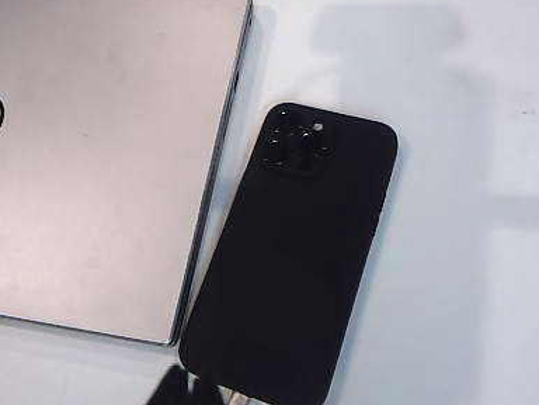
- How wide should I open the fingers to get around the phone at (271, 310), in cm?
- 7.9 cm
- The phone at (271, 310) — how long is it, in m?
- 0.162 m
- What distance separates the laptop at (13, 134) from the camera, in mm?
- 400 mm
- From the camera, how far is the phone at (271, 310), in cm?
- 33.1 cm
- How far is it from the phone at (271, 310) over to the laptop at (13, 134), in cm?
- 19.7 cm
